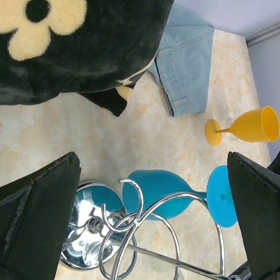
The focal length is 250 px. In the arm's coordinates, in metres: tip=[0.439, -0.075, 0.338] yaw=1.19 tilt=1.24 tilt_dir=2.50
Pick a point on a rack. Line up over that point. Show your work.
Rack: at (147, 230)
Spot straight below the gripper: (33, 183)
Gap right in the image ≈ 0.235 m
Gap up in the image ≈ -0.086 m
Image right, in the arm's axes = (cos(yaw), sin(yaw)) = (cos(1.19), sin(1.19)) = (0.372, 0.928)
Image up, in the arm's axes = (-sin(yaw), cos(yaw)) = (-0.928, 0.372)
Move = gap right × image right + gap up × image up = 0.235 × (0.372, 0.928) + (-0.086) × (-0.928, 0.372) = (0.167, 0.186) m
Target = tip + move = (0.439, -0.075) + (0.167, 0.186) = (0.606, 0.111) m
Length of the move = √(0.167² + 0.186²) = 0.250 m
Lined up before moving (within 0.02 m)? 0.250 ≥ 0.02, so no
